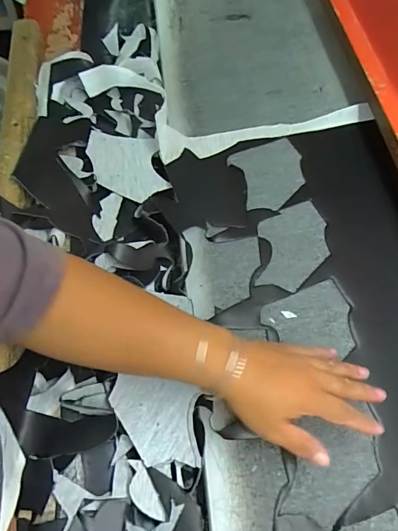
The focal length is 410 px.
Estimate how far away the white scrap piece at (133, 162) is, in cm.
59.7
